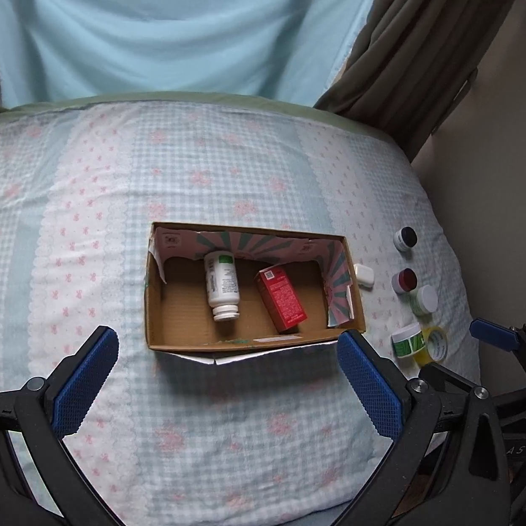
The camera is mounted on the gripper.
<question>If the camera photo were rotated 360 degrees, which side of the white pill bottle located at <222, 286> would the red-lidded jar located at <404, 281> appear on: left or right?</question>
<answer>Right</answer>
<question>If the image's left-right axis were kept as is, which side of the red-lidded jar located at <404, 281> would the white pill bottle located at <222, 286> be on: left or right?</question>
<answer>Left</answer>
